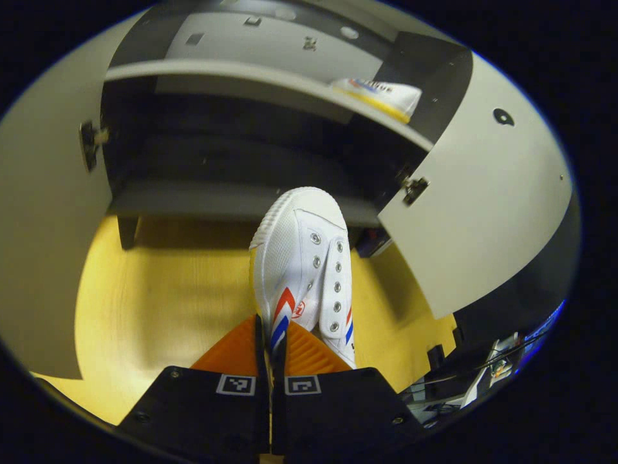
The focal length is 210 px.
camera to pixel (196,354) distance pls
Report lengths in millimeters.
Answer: 215 mm
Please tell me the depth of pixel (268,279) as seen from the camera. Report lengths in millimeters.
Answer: 126 mm
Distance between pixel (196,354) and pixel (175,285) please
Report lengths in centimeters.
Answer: 13 cm
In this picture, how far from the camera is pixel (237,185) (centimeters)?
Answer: 31 cm
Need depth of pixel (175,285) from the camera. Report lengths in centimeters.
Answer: 27 cm
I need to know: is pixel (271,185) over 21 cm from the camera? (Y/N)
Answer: Y
